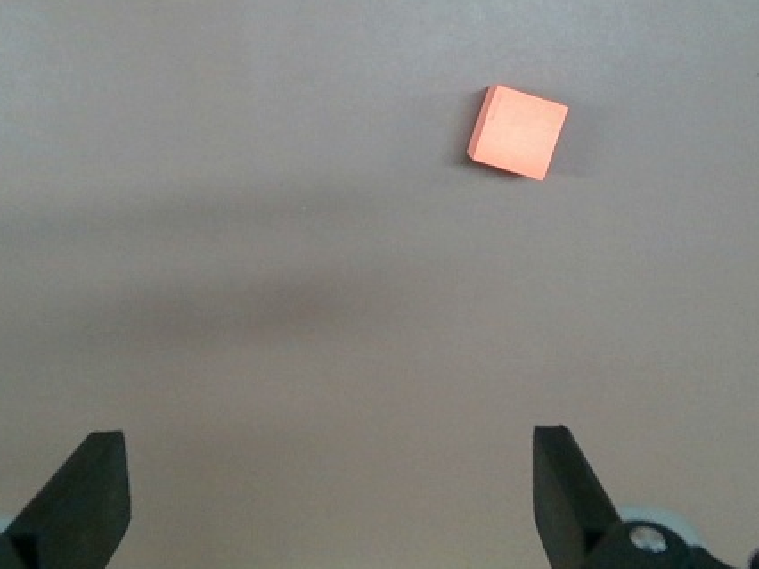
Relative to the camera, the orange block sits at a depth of 56.0 cm.
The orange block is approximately 6.7 cm in width.
